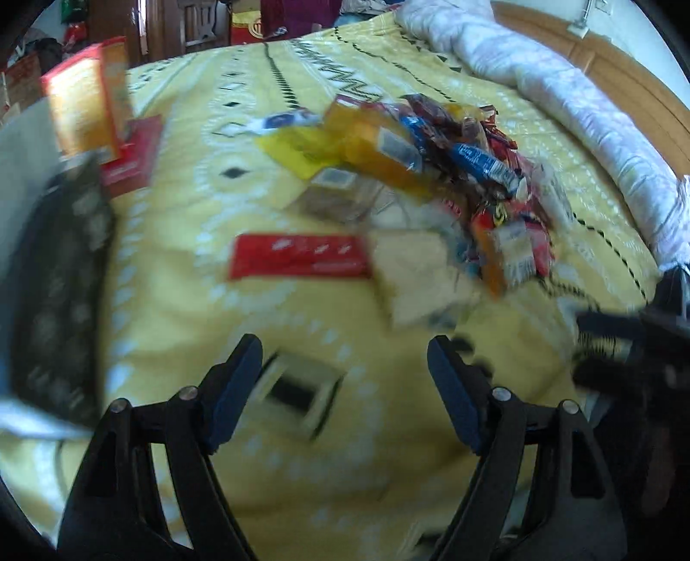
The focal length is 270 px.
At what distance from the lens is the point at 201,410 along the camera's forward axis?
66 millimetres

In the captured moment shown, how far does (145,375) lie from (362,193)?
18.3 centimetres

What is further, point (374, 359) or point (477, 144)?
point (477, 144)

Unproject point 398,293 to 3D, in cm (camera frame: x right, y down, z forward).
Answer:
(3.1, 1.0, 14.1)

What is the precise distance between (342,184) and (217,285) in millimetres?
113

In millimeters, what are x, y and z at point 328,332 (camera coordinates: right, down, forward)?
(-6, 29, 131)

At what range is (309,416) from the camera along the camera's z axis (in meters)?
0.104

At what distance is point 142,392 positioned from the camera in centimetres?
9.4

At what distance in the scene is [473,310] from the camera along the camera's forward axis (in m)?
0.144

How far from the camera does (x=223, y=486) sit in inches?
3.08

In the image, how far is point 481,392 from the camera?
7.2cm

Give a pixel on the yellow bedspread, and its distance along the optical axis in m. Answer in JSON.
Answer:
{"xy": [181, 276], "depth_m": 0.140}

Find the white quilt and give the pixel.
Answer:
[574, 99]

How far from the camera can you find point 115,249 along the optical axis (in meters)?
0.144

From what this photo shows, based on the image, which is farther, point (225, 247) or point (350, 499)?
point (225, 247)

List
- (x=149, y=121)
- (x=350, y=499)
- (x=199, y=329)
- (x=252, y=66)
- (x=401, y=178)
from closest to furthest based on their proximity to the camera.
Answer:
(x=350, y=499)
(x=199, y=329)
(x=401, y=178)
(x=149, y=121)
(x=252, y=66)

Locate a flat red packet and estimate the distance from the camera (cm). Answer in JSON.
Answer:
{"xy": [298, 257], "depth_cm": 15.8}

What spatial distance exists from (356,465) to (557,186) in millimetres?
315

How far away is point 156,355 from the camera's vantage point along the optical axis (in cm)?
10.8

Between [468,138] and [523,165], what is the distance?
7.8 cm
